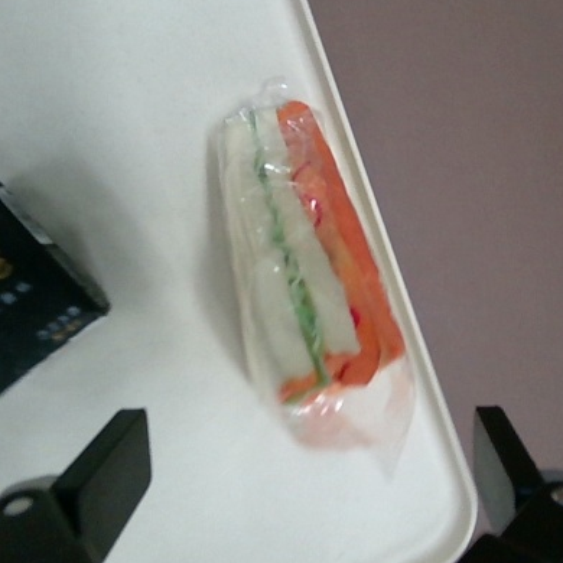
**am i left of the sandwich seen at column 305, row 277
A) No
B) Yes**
A

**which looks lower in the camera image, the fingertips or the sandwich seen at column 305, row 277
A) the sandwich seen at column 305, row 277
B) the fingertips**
B

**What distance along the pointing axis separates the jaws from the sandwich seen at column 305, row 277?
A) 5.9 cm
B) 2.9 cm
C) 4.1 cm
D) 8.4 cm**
D

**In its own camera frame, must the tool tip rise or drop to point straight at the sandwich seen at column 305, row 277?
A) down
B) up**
B

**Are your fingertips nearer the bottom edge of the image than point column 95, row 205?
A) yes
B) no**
A

